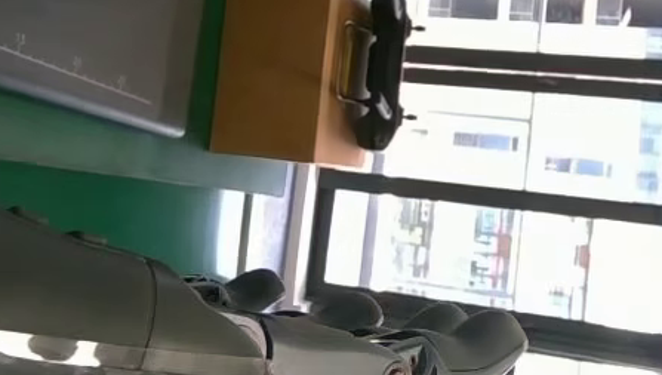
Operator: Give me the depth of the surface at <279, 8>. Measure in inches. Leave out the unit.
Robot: 26.2
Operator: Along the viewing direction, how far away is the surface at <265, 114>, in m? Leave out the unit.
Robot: 0.673
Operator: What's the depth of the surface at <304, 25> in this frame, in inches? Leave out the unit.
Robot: 26.0
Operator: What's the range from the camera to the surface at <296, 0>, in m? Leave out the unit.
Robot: 0.660
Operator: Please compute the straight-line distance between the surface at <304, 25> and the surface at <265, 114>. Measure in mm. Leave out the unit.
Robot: 101
